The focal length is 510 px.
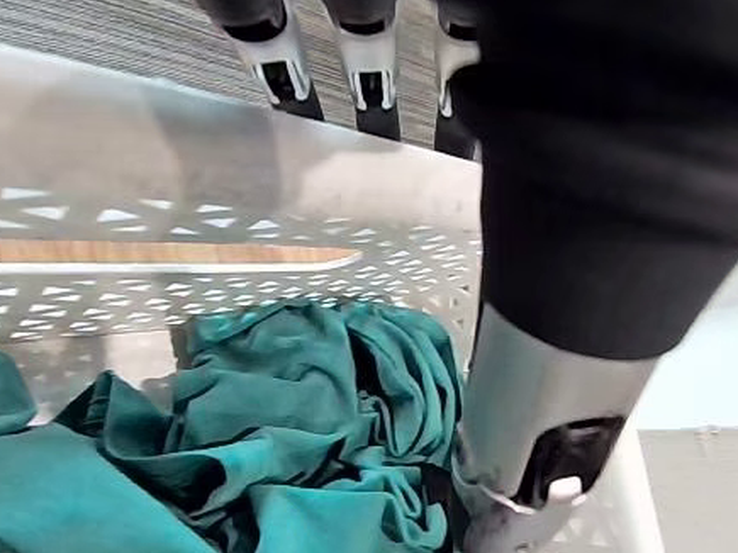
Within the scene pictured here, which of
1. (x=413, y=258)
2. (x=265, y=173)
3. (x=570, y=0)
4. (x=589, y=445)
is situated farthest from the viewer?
(x=413, y=258)

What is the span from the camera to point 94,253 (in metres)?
0.099

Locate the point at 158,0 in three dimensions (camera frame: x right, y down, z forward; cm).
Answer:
(-27.4, -36.4, 74.4)

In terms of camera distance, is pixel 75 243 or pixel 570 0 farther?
pixel 75 243

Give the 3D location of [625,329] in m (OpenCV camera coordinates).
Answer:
(0.029, 0.006, 0.054)

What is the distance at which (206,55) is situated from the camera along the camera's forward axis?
0.768 metres

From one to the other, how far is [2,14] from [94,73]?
700 millimetres

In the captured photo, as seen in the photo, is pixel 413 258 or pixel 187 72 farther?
pixel 187 72

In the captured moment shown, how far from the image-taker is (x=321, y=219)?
102mm

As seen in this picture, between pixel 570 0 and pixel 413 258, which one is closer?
pixel 570 0

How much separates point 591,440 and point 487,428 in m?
0.014

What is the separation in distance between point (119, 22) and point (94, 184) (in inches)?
29.22

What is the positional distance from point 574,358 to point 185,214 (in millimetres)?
65

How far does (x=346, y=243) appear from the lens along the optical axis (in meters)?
0.122

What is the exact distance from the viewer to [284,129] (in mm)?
88

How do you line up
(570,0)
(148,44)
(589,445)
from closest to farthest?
(570,0), (589,445), (148,44)

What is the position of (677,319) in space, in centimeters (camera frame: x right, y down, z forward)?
(3.5, 0.5, 5.4)

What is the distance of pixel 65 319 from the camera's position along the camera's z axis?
0.152m

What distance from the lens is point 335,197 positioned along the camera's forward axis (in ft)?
0.320

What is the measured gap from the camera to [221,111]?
0.280 feet

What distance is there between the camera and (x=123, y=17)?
2.309 ft

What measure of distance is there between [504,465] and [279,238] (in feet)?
0.210

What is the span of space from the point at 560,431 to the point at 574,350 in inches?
0.56
